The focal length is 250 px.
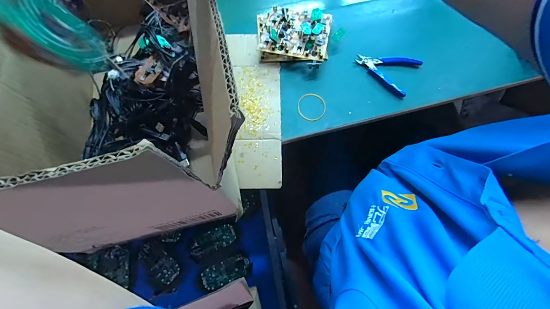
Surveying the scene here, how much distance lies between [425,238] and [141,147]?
179 millimetres

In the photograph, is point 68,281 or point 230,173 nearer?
point 68,281

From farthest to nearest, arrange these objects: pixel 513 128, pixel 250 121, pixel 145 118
pixel 250 121 > pixel 145 118 > pixel 513 128

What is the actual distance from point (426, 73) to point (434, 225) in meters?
0.480

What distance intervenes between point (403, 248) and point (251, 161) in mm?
319

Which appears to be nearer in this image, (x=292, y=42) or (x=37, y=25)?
(x=37, y=25)

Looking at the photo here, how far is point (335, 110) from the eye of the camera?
48.7 centimetres

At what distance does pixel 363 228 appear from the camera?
7.60 inches

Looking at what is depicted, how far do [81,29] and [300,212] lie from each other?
0.754m

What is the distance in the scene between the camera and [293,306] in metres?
0.546

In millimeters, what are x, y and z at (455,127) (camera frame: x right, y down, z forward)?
(576, -86, 802)

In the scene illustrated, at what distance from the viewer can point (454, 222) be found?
0.527ft

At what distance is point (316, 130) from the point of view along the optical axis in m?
0.471

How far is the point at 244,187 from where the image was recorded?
43.3cm

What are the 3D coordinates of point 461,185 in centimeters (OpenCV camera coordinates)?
(13.7, 2.2, 18.4)

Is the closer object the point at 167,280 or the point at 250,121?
the point at 250,121

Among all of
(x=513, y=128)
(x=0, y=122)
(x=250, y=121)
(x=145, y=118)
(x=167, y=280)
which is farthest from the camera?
(x=167, y=280)

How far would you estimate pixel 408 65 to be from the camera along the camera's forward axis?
523mm

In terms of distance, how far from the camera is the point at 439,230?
0.526 feet

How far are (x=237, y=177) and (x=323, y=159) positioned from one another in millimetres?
488

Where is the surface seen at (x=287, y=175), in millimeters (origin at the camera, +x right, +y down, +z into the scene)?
(42, 72, 851)

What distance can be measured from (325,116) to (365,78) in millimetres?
124

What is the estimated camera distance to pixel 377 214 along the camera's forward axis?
0.195m
